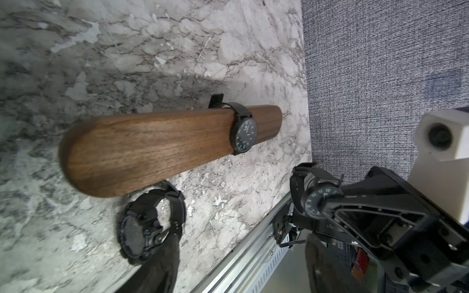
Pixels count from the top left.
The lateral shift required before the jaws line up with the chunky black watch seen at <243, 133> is 0.005 m to the right.
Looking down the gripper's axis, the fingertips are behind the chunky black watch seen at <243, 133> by 0.106 m.
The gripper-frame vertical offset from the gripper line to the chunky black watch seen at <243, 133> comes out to 0.021 m up.
